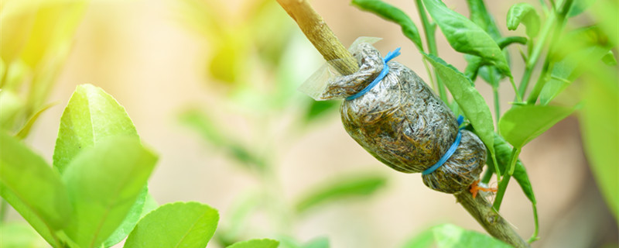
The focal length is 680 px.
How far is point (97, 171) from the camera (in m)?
0.30
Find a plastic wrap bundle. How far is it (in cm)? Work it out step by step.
Pixel: (403, 122)
Opposite edges: (336, 77), (476, 179)
Span in pixels = sqrt((476 - 336)**2 + (179 - 77)**2) = 173 px
True span ~ 10.1 cm
Distance from the camera = focal length * true span / span in pixels = 680 * 10.1 / 173 = 39.7 cm
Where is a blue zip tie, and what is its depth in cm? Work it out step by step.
Pixel: (448, 152)
Opposite edges: (426, 174), (463, 116)
Span in pixels = sqrt((463 - 426)**2 + (174 - 116)**2) = 69 px
True span ~ 4.1 cm
Distance from the camera = focal length * true span / span in pixels = 680 * 4.1 / 69 = 40.4 cm
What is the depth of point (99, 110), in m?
0.36
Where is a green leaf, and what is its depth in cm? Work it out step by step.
Pixel: (466, 100)
Opposite edges: (431, 54), (494, 153)
Span in pixels = sqrt((494 - 431)**2 + (153 - 54)**2) = 117 px
True span ~ 6.5 cm
Distance from the camera = focal length * true span / span in pixels = 680 * 6.5 / 117 = 37.8 cm
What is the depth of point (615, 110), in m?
0.26
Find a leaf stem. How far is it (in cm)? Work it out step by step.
Pixel: (506, 178)
Opposite edges: (495, 208), (518, 147)
Span in pixels = sqrt((518 - 495)**2 + (208 - 147)**2) = 65 px
True span ~ 3.8 cm
Distance from the camera = focal length * true span / span in pixels = 680 * 3.8 / 65 = 39.8 cm
